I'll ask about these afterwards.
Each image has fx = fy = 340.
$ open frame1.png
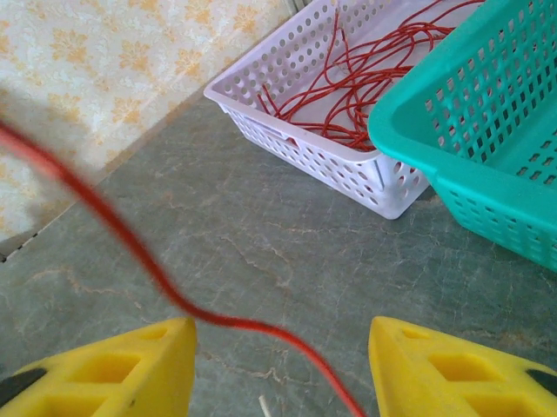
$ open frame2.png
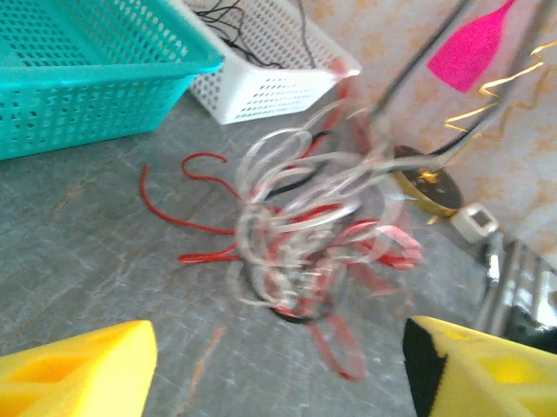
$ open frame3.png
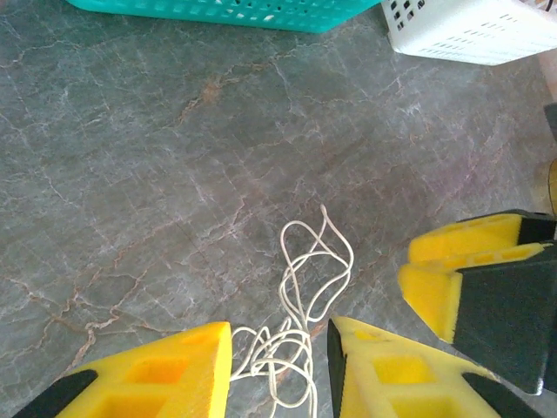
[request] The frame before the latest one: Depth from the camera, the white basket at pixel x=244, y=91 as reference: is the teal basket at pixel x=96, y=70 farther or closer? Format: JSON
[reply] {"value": "closer"}
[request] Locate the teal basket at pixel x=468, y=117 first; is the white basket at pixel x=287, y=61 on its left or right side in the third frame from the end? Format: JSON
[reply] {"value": "left"}
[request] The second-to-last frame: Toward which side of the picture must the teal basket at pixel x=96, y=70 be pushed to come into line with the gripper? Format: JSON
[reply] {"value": "right"}
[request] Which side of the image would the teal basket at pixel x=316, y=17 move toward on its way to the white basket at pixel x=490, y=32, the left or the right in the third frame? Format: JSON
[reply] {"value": "right"}
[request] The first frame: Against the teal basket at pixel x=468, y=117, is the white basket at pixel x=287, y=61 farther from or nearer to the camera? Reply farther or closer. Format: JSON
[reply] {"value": "farther"}
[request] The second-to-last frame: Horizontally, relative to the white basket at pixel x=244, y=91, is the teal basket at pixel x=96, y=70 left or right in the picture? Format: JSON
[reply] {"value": "left"}
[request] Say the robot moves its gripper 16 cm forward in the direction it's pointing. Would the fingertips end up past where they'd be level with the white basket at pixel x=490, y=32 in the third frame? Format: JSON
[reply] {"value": false}
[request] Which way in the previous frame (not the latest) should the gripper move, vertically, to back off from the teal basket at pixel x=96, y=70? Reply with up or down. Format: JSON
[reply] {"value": "down"}
